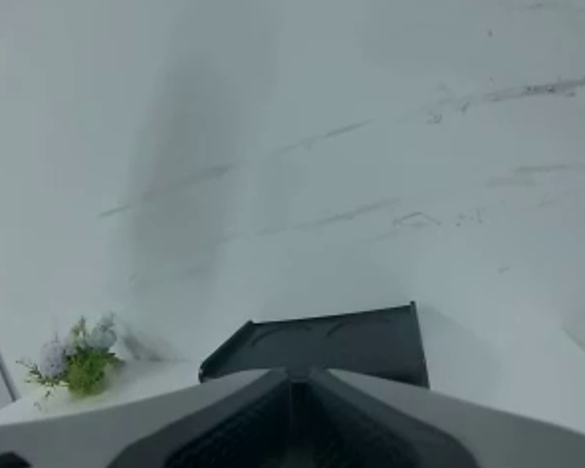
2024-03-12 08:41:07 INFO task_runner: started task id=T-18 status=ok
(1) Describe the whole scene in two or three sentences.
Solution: A pale surface with faint grey marble-like veins fills most of the view. Near the bottom, a dark, flat tray-like object sits just past the black and grey gripper. At the lower left there is a small cluster of pale bluish flowers with green leaves.
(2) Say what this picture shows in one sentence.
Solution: A wrist or gripper camera looks out over a white, marble-patterned surface with a dark tray-like object just beyond the gripper and a small bunch of flowers at the lower left.
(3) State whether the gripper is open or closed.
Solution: Closed, or nearly so
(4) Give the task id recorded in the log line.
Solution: T-18
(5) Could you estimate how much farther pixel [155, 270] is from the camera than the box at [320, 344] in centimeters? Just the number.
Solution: 15.6
